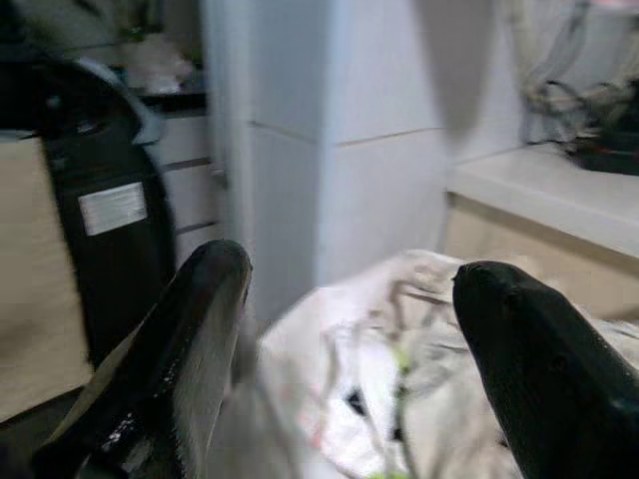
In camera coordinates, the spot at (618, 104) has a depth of 70 cm.
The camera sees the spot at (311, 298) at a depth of 39 cm.
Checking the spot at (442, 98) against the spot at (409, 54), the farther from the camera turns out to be the spot at (442, 98).
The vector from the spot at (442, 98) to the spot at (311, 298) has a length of 27 cm.
